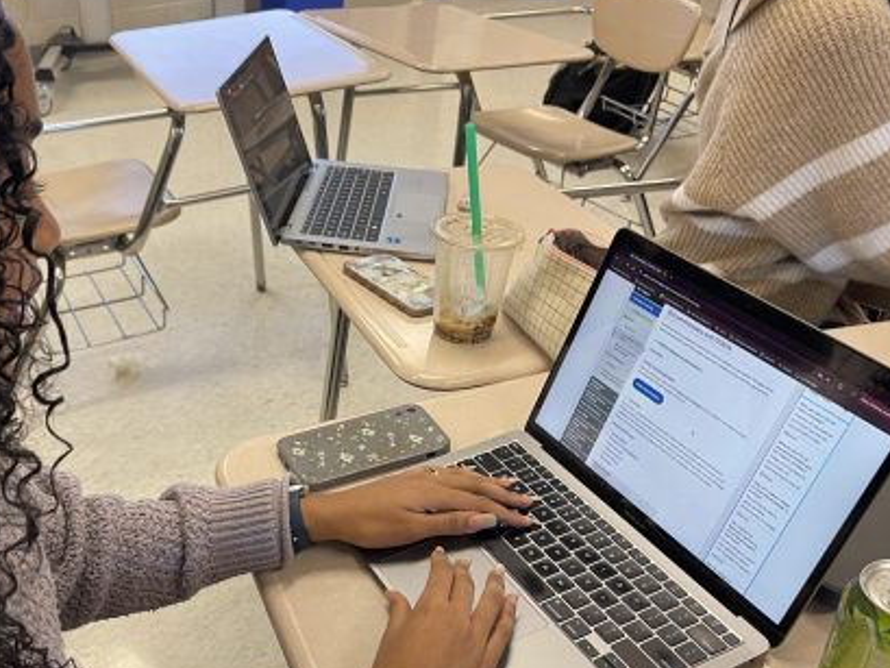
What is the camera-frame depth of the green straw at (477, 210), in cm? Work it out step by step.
Opposite edges: (469, 122), (481, 297)
Real size across the view ~ 21.3 cm
Size in the image = sqrt((481 - 469)**2 + (297 - 122)**2) = 175 px
Focal length ~ 1000 px
Distance = focal length * real size / size in the image = 1000 * 21.3 / 175 = 121.7 cm
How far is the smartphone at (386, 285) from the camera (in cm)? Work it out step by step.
Opposite edges: (348, 259), (432, 312)
Real size across the view ~ 13.9 cm
Size in the image = sqrt((432 - 348)**2 + (312 - 259)**2) = 99 px
Distance = focal length * real size / size in the image = 1000 * 13.9 / 99 = 140.4 cm
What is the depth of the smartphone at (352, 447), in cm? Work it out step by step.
Opposite edges: (283, 468), (439, 425)
Real size across the view ~ 16.7 cm
Size in the image = sqrt((439 - 283)**2 + (468 - 425)**2) = 162 px
Distance = focal length * real size / size in the image = 1000 * 16.7 / 162 = 103.1 cm
